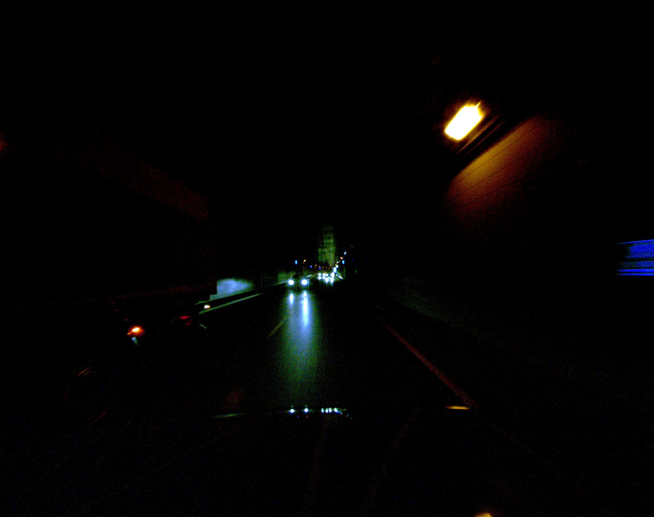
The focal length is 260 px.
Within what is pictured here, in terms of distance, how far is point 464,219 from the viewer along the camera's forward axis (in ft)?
17.6

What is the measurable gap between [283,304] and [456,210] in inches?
386

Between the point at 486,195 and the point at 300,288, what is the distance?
74.6 ft

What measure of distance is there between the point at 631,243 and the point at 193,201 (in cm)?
526

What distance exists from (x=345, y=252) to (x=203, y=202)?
3364 cm

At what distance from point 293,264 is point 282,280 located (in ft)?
31.5

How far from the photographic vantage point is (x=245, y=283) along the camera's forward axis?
1869cm

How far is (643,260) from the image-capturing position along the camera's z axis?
88.3 inches

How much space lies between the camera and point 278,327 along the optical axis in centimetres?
796

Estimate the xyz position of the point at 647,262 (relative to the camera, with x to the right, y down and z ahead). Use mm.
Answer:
(2745, 40, 2224)

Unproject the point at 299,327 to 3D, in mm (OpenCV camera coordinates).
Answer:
(-877, 2116, 7871)

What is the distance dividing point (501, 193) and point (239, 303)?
1318cm

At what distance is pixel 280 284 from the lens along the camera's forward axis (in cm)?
3056

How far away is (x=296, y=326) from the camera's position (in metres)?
8.09

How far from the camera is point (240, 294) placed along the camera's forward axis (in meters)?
17.6

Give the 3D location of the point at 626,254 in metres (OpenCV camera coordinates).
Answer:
(2.75, -0.04, 2.39)

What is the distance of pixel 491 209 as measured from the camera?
4452 mm

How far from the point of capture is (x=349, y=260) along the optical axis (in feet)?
126
